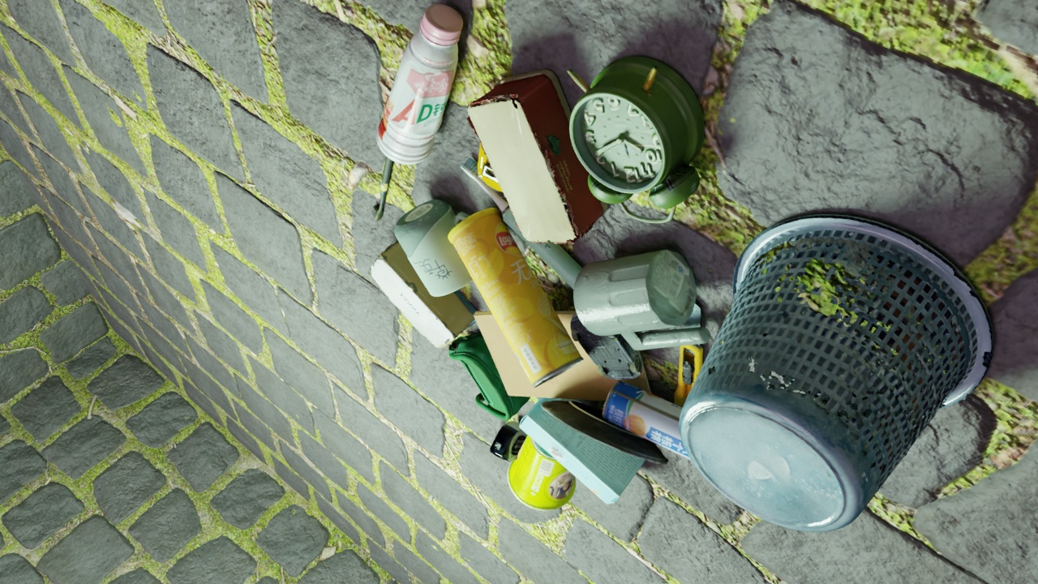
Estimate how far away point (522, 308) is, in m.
0.855
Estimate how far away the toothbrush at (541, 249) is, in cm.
88.0
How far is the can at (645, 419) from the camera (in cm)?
89.8
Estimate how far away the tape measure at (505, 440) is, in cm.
122.7
